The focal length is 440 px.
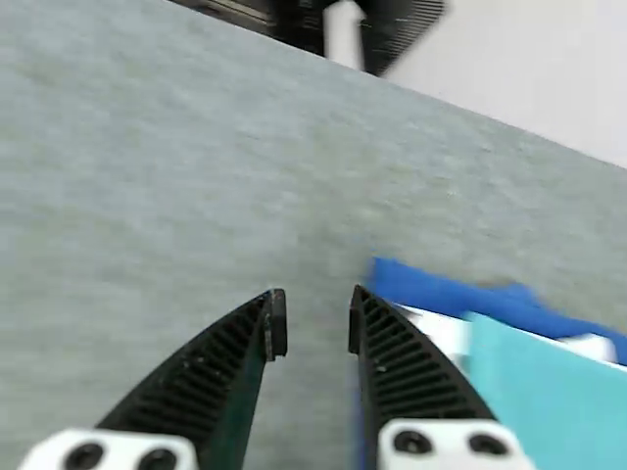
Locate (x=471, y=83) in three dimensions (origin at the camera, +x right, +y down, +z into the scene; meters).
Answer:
(0.295, -0.255, 0.781)

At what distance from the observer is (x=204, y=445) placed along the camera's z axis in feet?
0.251

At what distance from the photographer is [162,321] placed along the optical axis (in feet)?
0.708

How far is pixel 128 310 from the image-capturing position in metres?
0.212

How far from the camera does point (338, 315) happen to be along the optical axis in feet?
0.817

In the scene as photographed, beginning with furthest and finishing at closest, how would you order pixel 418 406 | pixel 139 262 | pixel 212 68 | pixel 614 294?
1. pixel 614 294
2. pixel 212 68
3. pixel 139 262
4. pixel 418 406

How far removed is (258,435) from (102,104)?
190mm

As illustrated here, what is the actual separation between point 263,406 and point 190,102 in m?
0.173

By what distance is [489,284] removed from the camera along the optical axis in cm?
29.2

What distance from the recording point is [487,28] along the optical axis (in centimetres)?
74.9

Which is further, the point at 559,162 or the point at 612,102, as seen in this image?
the point at 612,102

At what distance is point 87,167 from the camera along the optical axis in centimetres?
22.8

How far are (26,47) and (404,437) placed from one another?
26.8cm

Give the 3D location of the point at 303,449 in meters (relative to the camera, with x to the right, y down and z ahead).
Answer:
(0.000, 0.108, 0.219)

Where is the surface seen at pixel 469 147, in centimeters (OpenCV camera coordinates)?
(12.2, -6.1, 32.8)

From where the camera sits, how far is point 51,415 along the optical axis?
0.617 ft

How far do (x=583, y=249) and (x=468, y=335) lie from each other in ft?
0.573

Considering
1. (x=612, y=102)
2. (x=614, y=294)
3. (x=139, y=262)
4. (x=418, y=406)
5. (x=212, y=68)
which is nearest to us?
(x=418, y=406)

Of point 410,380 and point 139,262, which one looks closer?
point 410,380

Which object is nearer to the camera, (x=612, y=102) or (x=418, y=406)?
(x=418, y=406)

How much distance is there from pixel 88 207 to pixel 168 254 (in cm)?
4.5

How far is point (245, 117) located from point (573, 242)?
10.08 inches

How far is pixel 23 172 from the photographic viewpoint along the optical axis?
8.54 inches
